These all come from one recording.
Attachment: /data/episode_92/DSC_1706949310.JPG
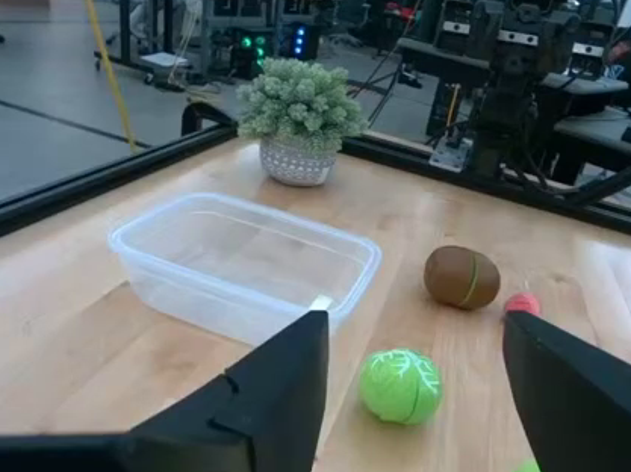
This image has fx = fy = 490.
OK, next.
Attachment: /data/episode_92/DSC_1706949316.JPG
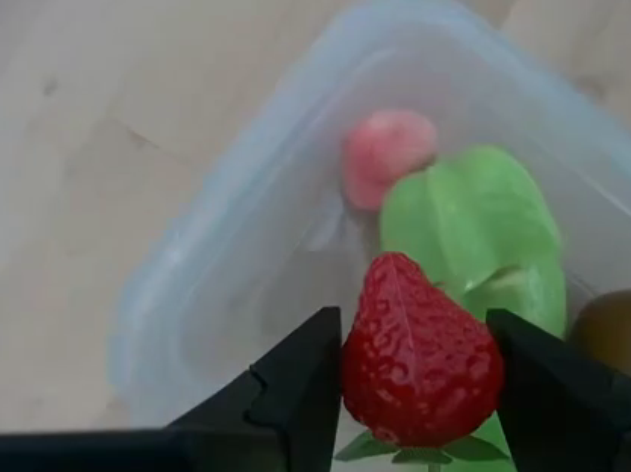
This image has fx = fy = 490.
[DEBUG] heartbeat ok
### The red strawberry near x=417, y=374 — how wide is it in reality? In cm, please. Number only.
2.9

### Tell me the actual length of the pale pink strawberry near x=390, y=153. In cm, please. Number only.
3.1

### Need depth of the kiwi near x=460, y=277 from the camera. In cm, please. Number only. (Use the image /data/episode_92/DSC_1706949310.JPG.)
41.3

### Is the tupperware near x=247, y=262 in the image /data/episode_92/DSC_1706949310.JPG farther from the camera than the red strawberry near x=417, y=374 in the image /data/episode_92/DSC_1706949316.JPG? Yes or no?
yes

